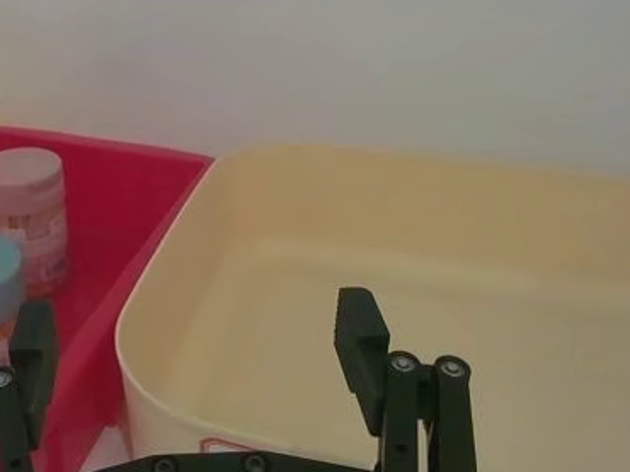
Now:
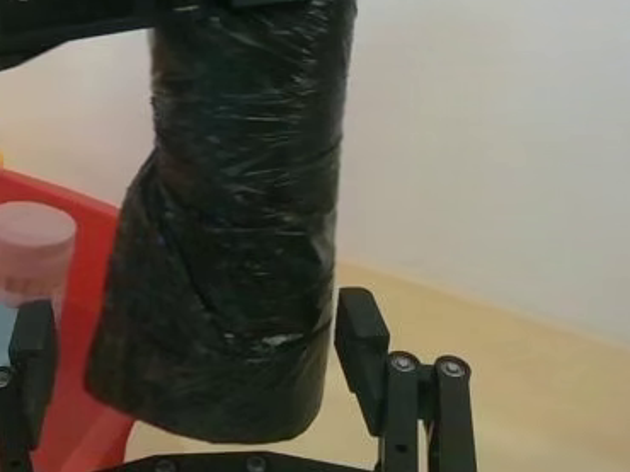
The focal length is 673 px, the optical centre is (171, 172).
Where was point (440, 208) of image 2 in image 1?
[406, 85]
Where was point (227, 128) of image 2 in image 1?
moved
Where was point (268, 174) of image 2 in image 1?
moved
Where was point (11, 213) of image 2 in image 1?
[3, 161]
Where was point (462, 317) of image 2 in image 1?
[436, 181]
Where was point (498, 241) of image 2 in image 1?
[466, 105]
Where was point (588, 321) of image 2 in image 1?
[563, 164]
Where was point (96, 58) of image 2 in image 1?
[62, 5]
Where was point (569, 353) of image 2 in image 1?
[540, 195]
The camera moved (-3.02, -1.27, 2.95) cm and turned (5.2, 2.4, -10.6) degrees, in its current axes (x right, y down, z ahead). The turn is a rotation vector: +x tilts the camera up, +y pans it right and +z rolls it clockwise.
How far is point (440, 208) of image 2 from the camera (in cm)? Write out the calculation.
Match in image 1: (406, 85)
Lens distortion: small
Corrected for the turn = (406, 85) rotated by (-5.2, -2.4, 10.6) degrees = (380, 188)
Parallax in x = 380 - 440 = -60 px
Pixels from centre = 380 - 171 = 209 px
Depth = (focal length * move right - pixels from centre * move ahead) / parallax = (673 * (-3.02) - 209 * 2.95) / (-60) = (-2032.46 - 616.55) / (-60) = -2649.01 / (-60) = 44.2 cm
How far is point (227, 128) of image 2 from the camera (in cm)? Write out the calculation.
Match in image 1: it moved, so can't triangulate
Depth ≈ 14.9 cm
